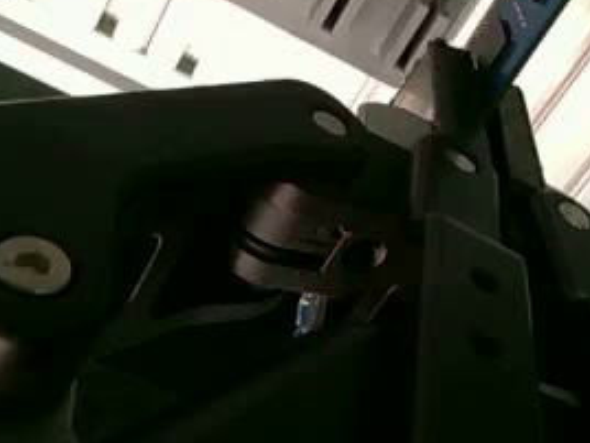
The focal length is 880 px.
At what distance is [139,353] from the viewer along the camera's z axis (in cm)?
10.0

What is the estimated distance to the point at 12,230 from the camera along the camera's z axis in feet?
0.264

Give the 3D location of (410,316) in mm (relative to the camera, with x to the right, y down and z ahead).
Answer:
(12, 10, 91)

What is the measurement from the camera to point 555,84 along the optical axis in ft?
1.315

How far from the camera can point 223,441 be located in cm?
7.3

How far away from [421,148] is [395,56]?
25.6cm

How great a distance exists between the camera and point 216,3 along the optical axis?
15.60 inches

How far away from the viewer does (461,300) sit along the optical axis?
0.092 m

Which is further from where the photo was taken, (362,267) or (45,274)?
(362,267)

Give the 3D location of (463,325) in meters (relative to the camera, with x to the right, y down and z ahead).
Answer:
(0.017, 0.011, 0.089)

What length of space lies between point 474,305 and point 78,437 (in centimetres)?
4.1

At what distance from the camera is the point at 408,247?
10.4 centimetres

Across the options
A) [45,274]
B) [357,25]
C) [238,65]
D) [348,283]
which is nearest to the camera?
[45,274]

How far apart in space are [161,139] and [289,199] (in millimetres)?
19

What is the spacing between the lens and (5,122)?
9.2 cm

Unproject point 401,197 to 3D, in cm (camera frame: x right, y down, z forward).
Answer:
(1.5, -0.3, 12.1)

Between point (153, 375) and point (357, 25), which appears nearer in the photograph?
point (153, 375)

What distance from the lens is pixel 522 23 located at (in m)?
0.154

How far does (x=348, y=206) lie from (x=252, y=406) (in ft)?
0.131

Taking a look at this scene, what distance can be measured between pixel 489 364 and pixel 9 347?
44 mm

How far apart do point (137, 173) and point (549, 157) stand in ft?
1.178

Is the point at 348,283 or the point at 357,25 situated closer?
the point at 348,283

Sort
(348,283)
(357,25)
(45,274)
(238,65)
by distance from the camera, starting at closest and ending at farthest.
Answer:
1. (45,274)
2. (348,283)
3. (357,25)
4. (238,65)
